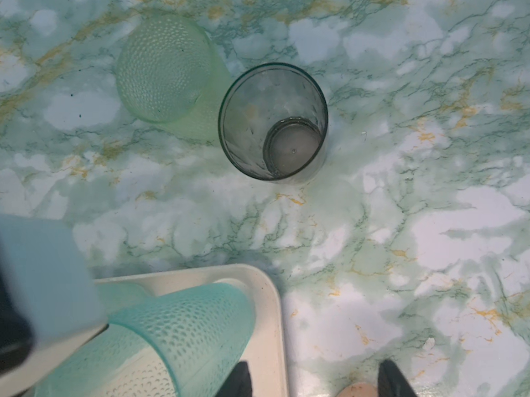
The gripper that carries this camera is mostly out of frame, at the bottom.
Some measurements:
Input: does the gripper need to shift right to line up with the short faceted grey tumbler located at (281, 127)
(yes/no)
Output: No.
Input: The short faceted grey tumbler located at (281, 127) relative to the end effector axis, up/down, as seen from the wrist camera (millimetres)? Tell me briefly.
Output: A correction of 22 mm up.
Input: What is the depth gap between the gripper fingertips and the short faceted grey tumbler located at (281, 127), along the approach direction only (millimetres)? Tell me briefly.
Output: About 214 mm.
